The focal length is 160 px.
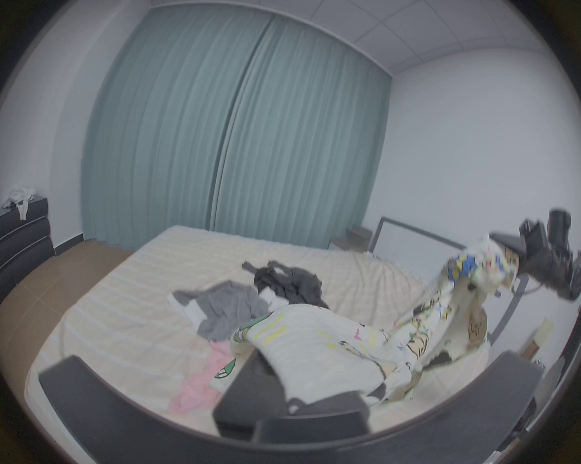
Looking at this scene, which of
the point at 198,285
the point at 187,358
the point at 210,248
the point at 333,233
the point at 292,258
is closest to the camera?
the point at 187,358

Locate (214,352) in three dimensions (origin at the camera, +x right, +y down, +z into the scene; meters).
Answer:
(-0.194, 0.313, 0.317)

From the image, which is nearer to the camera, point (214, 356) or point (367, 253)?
point (214, 356)

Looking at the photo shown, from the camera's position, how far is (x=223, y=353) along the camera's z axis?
1.014 feet

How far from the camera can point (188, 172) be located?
1.180 metres

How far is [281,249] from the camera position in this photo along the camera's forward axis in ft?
4.010

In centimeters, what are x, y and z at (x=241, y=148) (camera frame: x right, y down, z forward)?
(-43.0, -73.9, 125.6)

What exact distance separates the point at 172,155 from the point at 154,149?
19.3 cm

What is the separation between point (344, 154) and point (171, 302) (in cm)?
185.2

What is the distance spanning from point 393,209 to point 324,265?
3.440 ft

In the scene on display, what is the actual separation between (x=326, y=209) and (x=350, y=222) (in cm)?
43.7

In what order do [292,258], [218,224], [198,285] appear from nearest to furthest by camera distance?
[198,285] < [292,258] < [218,224]

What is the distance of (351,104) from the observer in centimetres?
139.2

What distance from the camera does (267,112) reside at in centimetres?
120.8

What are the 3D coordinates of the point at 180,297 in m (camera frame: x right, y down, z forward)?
(-0.379, 0.229, 0.451)

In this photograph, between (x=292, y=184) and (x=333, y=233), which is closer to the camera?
(x=292, y=184)

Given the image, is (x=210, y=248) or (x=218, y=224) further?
(x=218, y=224)

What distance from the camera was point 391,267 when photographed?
106.1 centimetres

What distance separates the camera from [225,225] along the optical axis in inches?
56.33

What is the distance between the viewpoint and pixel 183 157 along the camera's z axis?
3.693 feet

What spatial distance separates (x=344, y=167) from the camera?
1.627 meters

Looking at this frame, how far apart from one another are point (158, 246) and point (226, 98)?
4.323ft

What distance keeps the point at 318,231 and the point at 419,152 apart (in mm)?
1386
